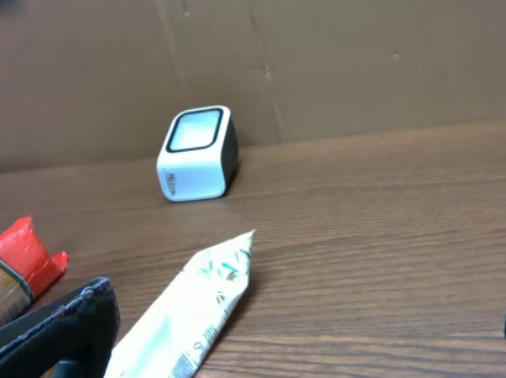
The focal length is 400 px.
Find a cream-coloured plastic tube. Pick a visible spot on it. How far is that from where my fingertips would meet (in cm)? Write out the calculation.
Where the fingertips would meet: pixel (308, 301), depth ≈ 9.5 cm
Cream-coloured plastic tube: pixel (162, 347), depth ≈ 28.0 cm
Forward = object depth − fingertip depth = 28.0 − 9.5 = 18.5 cm
Right of the fingertips ≈ -10.3 cm
Down from the fingertips ≈ 10.1 cm
Straight-line distance = √(forward² + right² + down²) = √(18.5² + (-10.3)² + 10.1²) = 23.5 cm
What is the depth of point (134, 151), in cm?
71.6
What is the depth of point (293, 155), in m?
0.604
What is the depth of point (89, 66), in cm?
65.4
